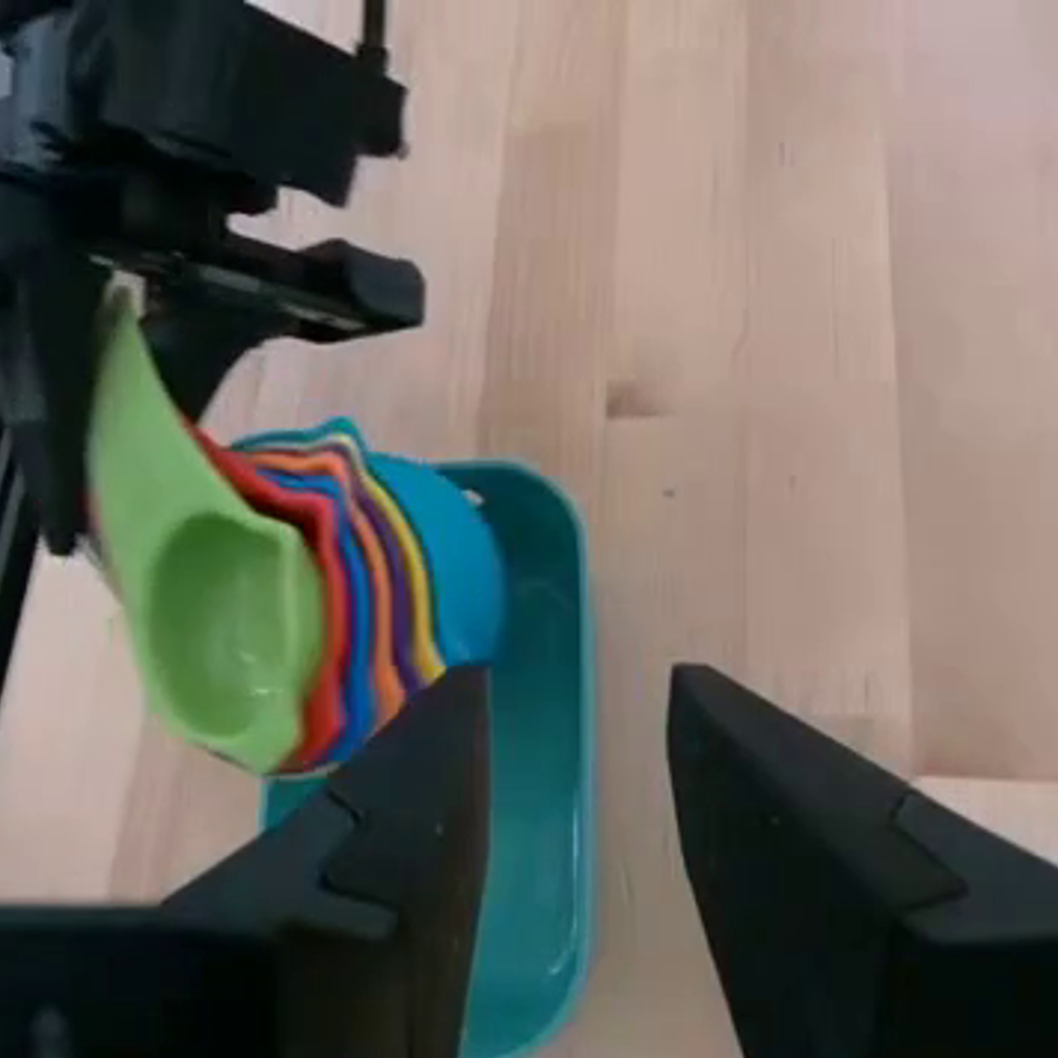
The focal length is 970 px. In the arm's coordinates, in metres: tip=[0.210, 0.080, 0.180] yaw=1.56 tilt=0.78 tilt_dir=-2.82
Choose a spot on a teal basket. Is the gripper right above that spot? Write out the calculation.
Teal basket: at (536, 901)
Spot straight below the gripper: (732, 817)
Gap right in the image ≈ -0.061 m
Gap up in the image ≈ -0.024 m
Image right, in the arm's axes = (cos(yaw), sin(yaw)) = (cos(1.56), sin(1.56)) = (0.011, 1.000)
Image up, in the arm's axes = (-sin(yaw), cos(yaw)) = (-1.000, 0.011)
Move = gap right × image right + gap up × image up = -0.061 × (0.011, 1.000) + (-0.024) × (-1.000, 0.011) = (0.023, -0.061) m
New position = tip + move = (0.210, 0.080) + (0.023, -0.061) = (0.233, 0.019) m
Length of the move = √(0.023² + (-0.061)²) = 0.065 m
Lined up (within 0.02 m)? 0.065 ≥ 0.02, so no
